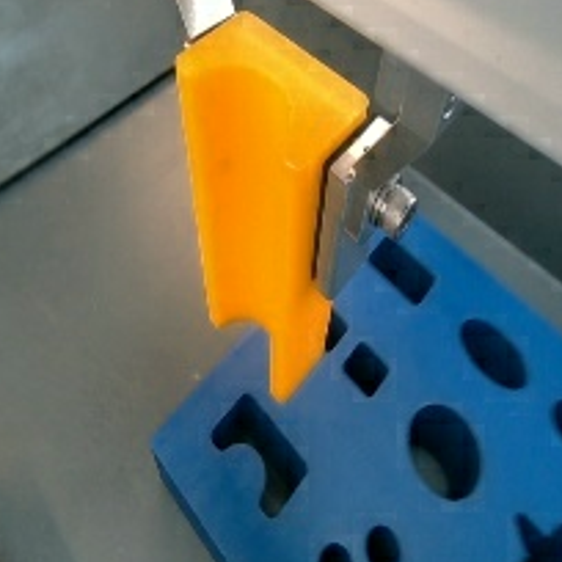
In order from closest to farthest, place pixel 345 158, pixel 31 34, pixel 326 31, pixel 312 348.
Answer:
pixel 345 158
pixel 312 348
pixel 31 34
pixel 326 31

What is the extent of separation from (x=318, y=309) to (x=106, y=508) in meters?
0.194

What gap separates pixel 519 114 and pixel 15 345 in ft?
1.127

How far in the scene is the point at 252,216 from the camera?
0.153 m

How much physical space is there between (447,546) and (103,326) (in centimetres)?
25.8

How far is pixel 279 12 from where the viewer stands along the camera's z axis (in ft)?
1.564

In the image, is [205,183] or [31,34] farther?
[31,34]

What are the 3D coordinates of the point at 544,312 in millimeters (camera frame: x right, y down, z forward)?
(217, 20, 365)

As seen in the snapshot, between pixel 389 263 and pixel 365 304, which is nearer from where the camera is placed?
pixel 365 304

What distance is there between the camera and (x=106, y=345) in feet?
1.042

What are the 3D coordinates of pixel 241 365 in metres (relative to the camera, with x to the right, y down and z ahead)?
(-0.025, 0.039, 0.264)

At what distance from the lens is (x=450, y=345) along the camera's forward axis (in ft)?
0.929

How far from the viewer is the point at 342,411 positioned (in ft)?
0.839

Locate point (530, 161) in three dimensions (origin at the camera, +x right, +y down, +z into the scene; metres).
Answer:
(0.204, -0.074, 0.364)

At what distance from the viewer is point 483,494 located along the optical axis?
0.241 m

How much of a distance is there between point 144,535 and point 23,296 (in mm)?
178

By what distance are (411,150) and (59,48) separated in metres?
0.412

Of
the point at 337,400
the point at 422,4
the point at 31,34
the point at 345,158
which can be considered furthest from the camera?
the point at 31,34

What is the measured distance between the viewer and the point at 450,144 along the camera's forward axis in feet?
1.328

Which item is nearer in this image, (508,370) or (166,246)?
(508,370)

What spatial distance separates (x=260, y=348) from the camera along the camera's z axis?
270mm

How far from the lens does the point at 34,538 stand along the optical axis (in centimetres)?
25.4

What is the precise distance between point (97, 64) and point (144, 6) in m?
0.074
